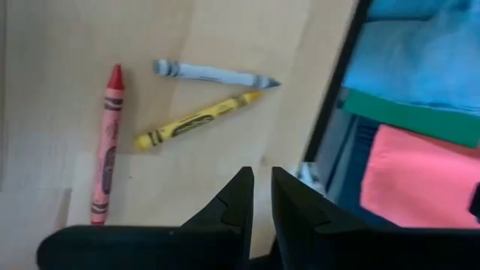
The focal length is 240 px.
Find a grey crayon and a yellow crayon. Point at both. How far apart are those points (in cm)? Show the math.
Grey crayon: pixel (169, 68), depth ~ 14.2 cm
Yellow crayon: pixel (197, 119), depth ~ 16.2 cm
Gap across the image ~ 3.1 cm
Depth gap = 16.2 - 14.2 = 2.0 cm
Total distance = sqrt(gap across the image**2 + depth gap**2) = sqrt(3.1**2 + 2.0**2) = 3.7 cm
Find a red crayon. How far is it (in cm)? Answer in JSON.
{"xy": [115, 89], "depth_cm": 13.0}
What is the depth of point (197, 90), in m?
0.16
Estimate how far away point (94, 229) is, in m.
0.04
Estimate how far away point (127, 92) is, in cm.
13.6
